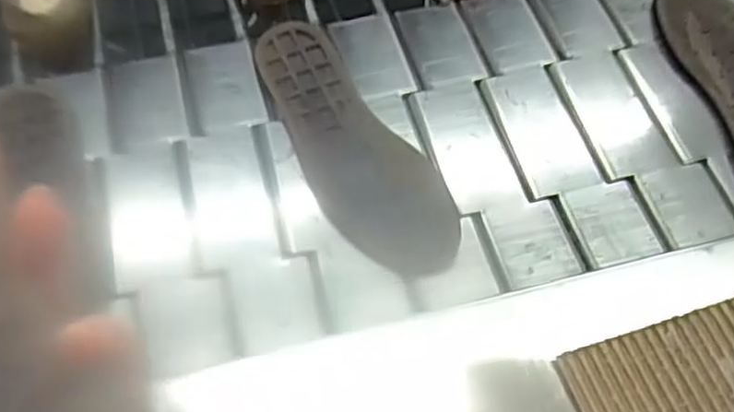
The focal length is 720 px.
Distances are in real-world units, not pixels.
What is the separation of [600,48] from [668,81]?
0.209 ft

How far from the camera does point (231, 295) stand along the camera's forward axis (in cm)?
50.7

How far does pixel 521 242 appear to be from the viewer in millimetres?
530

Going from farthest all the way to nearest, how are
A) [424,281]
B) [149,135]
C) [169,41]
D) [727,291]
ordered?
[169,41]
[149,135]
[424,281]
[727,291]

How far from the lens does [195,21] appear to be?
949 millimetres

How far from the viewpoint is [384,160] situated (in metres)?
0.559

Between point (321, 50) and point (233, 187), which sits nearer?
point (233, 187)

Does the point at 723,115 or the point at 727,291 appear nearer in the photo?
the point at 727,291

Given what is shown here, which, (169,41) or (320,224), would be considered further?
(169,41)

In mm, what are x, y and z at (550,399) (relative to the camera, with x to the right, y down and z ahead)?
(110, 116, 429)

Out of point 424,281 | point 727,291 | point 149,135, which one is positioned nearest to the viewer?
point 727,291

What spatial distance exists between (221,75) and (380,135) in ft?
0.489

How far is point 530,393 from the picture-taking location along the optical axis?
433 millimetres

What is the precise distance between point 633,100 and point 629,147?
0.053 meters

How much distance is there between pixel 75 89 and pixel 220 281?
216 millimetres

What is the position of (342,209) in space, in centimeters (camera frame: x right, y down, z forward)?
(-1.9, 0.3, 54.3)

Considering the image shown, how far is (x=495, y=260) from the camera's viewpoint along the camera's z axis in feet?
1.703

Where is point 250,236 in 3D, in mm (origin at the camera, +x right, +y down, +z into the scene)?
(-88, 23, 533)

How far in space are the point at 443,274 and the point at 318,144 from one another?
147 mm

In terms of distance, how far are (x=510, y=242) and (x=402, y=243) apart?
7.9 centimetres

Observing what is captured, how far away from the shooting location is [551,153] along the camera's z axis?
0.576m

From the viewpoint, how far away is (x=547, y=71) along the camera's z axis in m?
0.624

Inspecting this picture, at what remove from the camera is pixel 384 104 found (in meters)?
0.597
